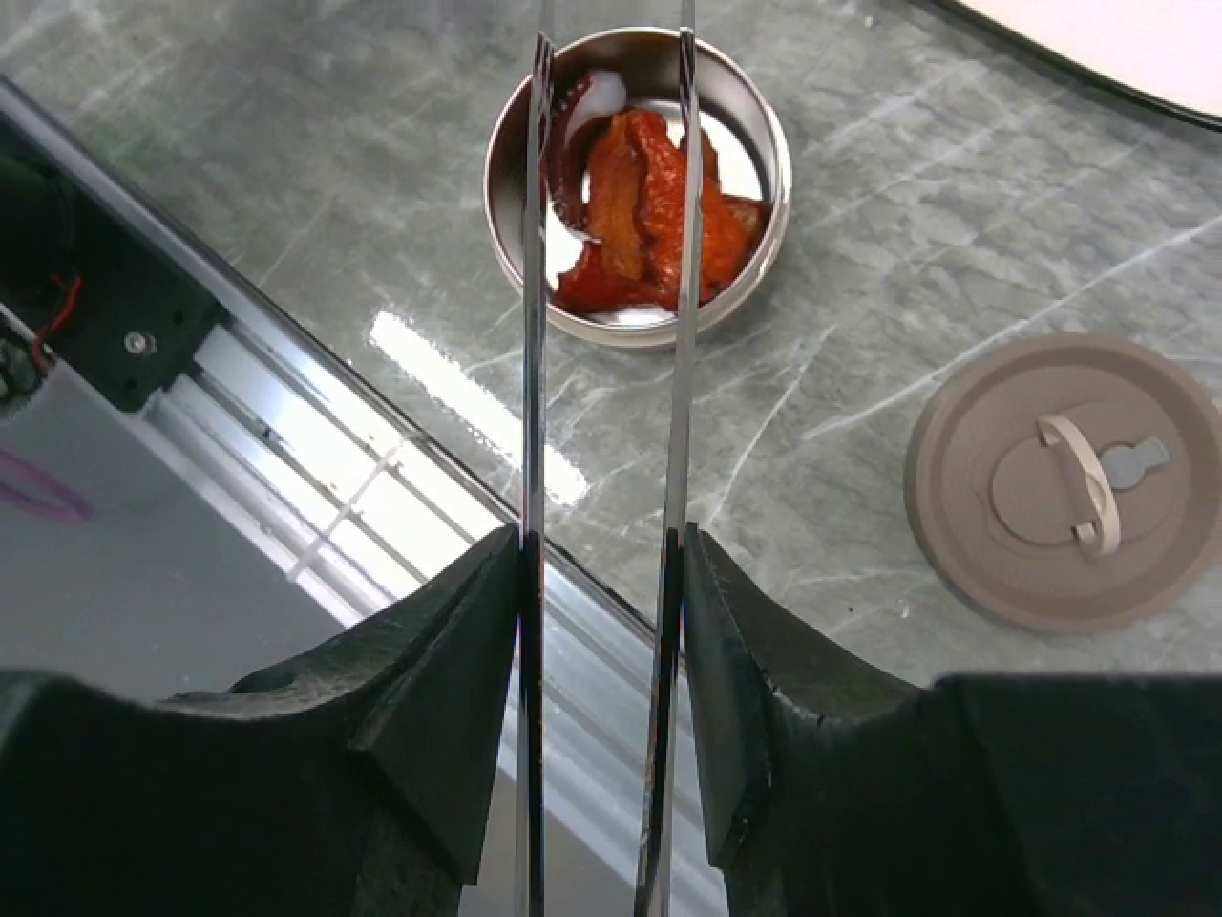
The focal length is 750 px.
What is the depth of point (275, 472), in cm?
35.2
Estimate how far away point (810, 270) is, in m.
0.314
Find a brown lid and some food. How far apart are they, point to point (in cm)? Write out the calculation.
Brown lid: at (1062, 478), depth ≈ 28.4 cm
Food: at (631, 224), depth ≈ 26.9 cm
Offset in the image plane ≈ 18.9 cm
Depth offset = 28.4 − 26.9 = 1.5 cm
Straight-line distance = √(offset in the image plane² + depth offset²) = √(18.9² + 1.5²) = 19.0 cm
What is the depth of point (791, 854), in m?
0.061
